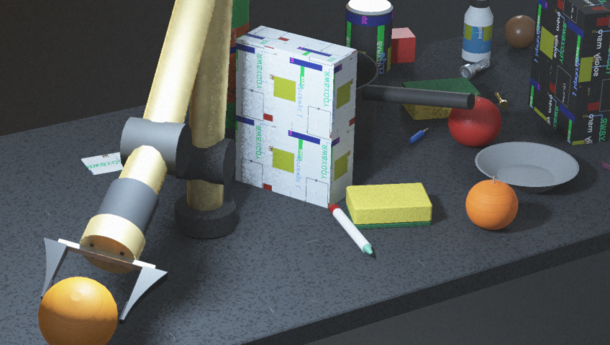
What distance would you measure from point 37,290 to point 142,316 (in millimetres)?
142

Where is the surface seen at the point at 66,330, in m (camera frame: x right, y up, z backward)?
(-0.241, -0.159, -1.671)

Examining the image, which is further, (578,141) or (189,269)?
(578,141)

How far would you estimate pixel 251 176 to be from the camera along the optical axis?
7.387ft

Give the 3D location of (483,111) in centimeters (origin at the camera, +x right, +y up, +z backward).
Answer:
(25.2, 8.7, -234.6)

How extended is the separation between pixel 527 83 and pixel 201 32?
82.5 centimetres

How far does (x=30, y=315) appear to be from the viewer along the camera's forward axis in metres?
1.938

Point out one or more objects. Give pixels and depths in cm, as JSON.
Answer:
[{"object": "box", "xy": [295, 115], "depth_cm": 217.2}, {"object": "ball", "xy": [520, 31], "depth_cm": 270.1}]

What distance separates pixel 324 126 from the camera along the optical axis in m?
2.153

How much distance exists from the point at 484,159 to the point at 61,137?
60.6 cm

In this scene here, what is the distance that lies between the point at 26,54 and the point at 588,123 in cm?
274.2

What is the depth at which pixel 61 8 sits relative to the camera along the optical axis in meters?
5.178

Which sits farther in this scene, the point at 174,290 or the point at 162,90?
the point at 174,290

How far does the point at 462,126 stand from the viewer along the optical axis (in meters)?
2.348

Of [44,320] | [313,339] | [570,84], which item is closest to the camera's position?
[44,320]

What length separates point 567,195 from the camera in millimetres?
2251

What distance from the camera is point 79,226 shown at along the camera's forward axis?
2140 mm

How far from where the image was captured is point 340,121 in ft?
7.098
